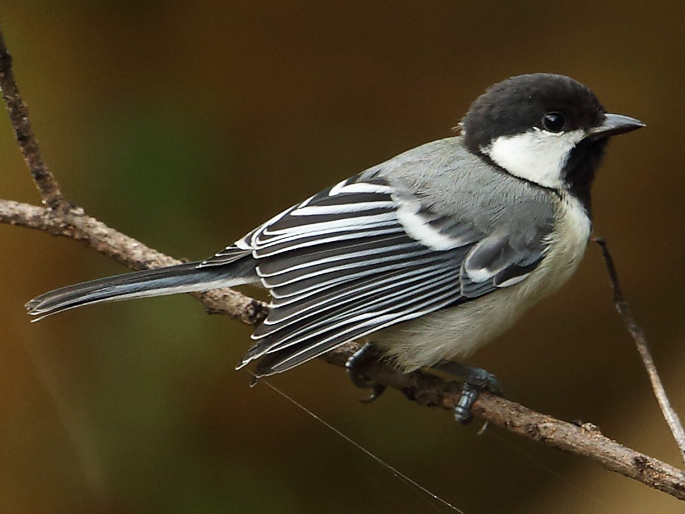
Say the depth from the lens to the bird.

Around 0.229 m.

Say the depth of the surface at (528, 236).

Around 0.231 m.

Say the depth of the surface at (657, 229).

Around 0.316 m.

